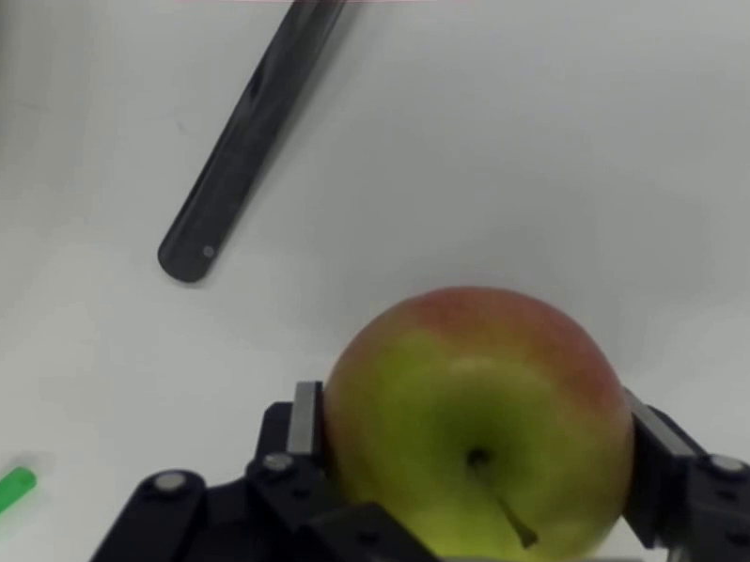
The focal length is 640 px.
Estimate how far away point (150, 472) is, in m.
0.198
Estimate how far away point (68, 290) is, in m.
0.194
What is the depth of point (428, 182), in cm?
17.7
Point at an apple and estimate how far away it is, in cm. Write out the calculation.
Pixel: (478, 414)
Endpoints: (324, 410), (632, 437)
Size in pixels = √((632 − 324)² + (437 − 410)²) = 309 px
Real size ≈ 6.6 cm
Depth = focal length × real size / size in pixels = 640 × 6.6 / 309 = 13.7 cm
